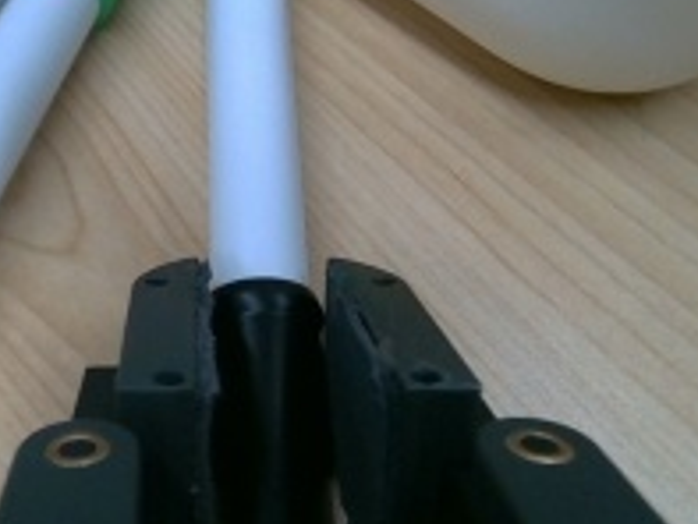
<question>Who is nearer to the camera, the black-capped marker at pixel (253, 111) or point (409, 235)?</question>
<answer>the black-capped marker at pixel (253, 111)</answer>
<question>When you look at this picture and think about how far things are from the camera, which would you say is nearer, point (12, 189) or point (224, 231)?</question>
<answer>point (224, 231)</answer>
<question>Am I right that point (150, 362) is closer to the camera than point (621, 238), or not?</question>
<answer>yes</answer>
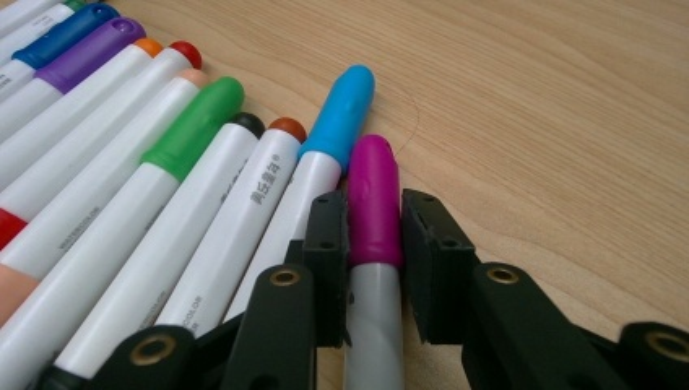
<question>Who is nearer to the camera, the magenta-capped marker at pixel (372, 215) or the blue-capped marker at pixel (342, 114)?</question>
<answer>the magenta-capped marker</answer>
<question>When you look at this picture and think about how far things are from the camera, which would you say is nearer, point (34, 286) or point (501, 43)?</question>
<answer>point (34, 286)</answer>
<question>Am I right that point (385, 335) is closer to the camera than point (616, 43), or not?</question>
<answer>yes</answer>
